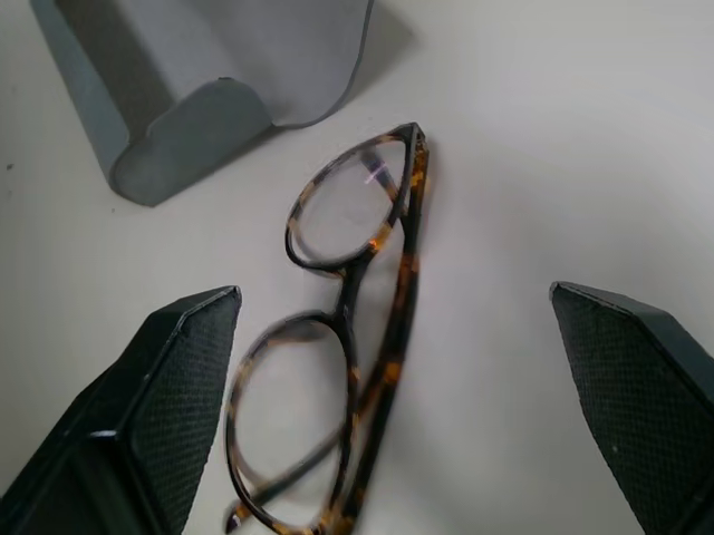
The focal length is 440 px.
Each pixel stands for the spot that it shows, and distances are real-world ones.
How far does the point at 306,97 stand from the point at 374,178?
49 millimetres

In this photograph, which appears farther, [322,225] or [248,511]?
[322,225]

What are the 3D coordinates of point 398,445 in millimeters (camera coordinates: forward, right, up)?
(121, 13, -49)

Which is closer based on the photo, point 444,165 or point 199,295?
point 199,295

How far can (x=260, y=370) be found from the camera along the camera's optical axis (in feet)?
0.438

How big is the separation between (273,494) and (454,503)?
4.8 centimetres

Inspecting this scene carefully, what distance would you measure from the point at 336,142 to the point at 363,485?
0.116 meters

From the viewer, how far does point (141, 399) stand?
0.194ft

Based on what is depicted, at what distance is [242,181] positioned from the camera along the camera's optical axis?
164 millimetres

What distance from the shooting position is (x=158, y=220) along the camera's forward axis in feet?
0.528

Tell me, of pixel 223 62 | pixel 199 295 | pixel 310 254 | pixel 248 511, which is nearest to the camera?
pixel 199 295

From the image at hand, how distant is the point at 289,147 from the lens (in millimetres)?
168

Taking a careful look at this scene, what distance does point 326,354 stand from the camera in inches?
5.25

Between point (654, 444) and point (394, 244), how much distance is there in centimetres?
9.2

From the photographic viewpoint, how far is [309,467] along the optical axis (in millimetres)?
121

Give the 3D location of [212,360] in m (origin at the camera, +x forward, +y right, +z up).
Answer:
(0.084, -0.027, -0.018)

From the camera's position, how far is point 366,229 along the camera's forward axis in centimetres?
14.9

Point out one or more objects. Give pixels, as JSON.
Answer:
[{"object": "glasses", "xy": [346, 368]}]
